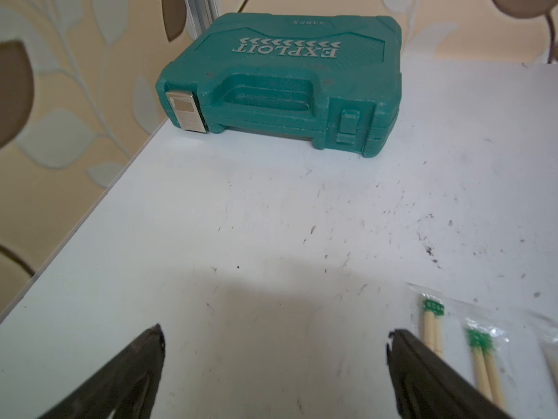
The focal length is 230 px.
In the end effector frame, what up/down move lines me up with the teal storage box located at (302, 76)?
A) up by 9 cm B) down by 9 cm
A)
Along the approach axis only, how far from the fingertips to the teal storage box?
A) 20 cm B) 10 cm
A)
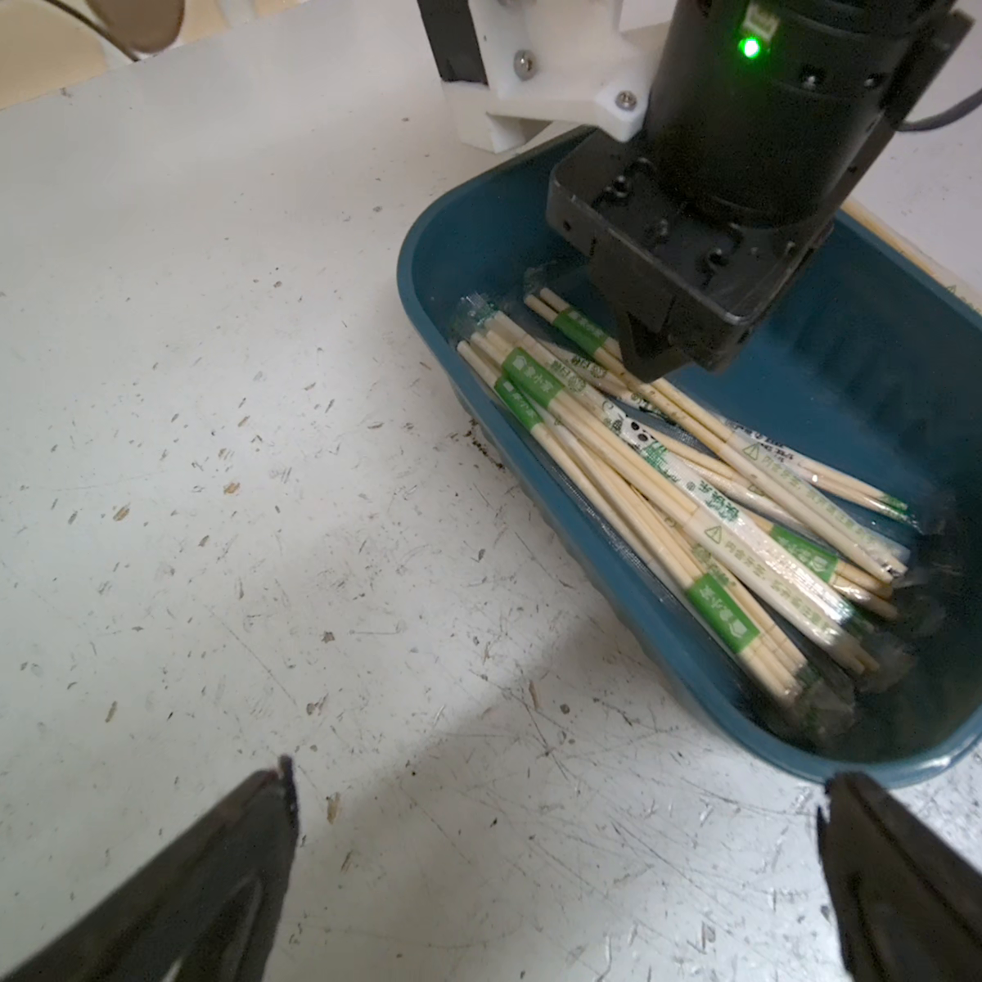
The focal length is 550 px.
Along the approach axis only, how far from the fingertips to the dark teal storage box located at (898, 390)?
A) 29 cm B) 16 cm
B)
